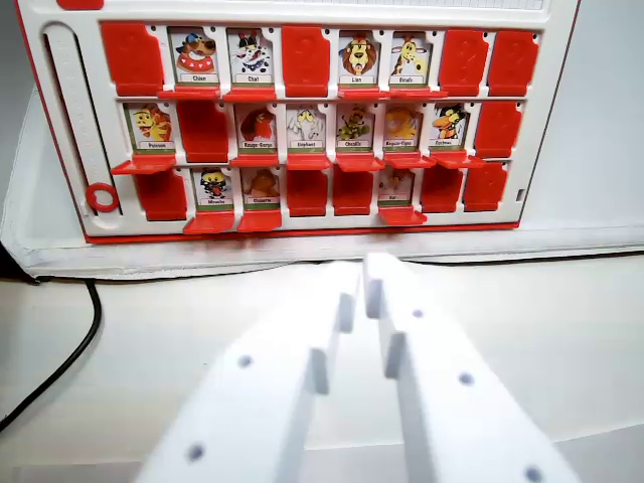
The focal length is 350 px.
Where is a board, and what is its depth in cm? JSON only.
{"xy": [302, 121], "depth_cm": 22.6}
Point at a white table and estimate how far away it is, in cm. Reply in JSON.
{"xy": [564, 332], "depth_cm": 26.5}
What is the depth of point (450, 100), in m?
0.222
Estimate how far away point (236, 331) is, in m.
0.246
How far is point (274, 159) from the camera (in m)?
0.221
